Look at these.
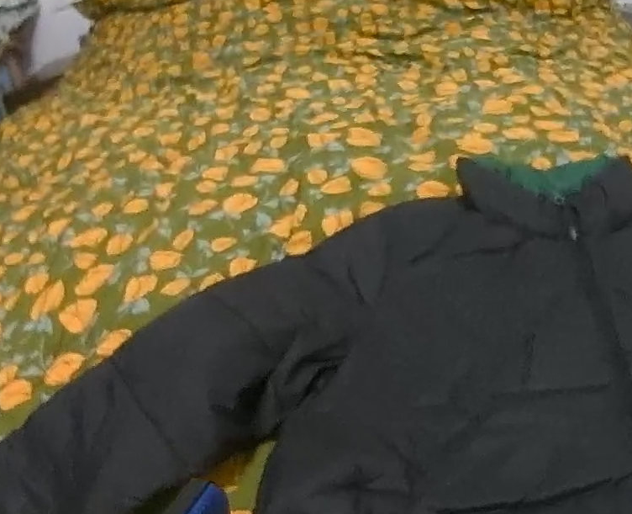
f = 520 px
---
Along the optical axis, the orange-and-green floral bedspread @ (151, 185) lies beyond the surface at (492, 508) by 44.7 centimetres.
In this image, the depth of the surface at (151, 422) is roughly 33.4 centimetres.
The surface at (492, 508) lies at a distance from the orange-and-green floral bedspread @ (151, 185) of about 60.4 centimetres.
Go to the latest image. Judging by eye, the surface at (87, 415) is 34.9 centimetres from the camera.
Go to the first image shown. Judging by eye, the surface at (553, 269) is 41.8 centimetres from the camera.
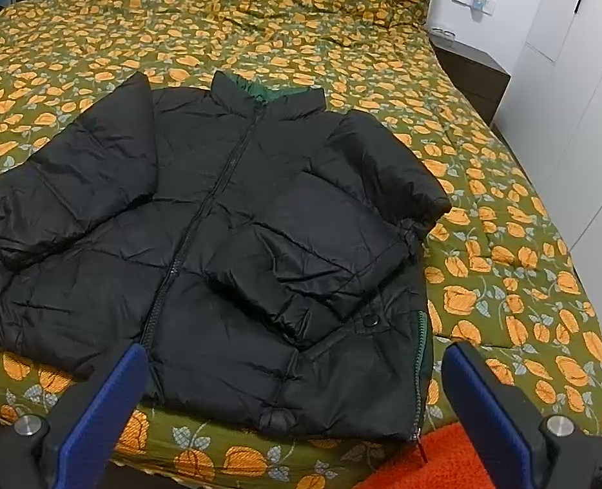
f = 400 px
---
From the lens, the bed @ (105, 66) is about 75.0 centimetres away.
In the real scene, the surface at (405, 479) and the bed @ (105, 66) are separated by 91.5 centimetres, point to point.
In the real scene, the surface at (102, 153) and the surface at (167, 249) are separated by 16.6 centimetres, point to point.
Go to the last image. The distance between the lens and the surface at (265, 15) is 129.2 centimetres.
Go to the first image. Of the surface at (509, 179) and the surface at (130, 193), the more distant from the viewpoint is the surface at (130, 193).
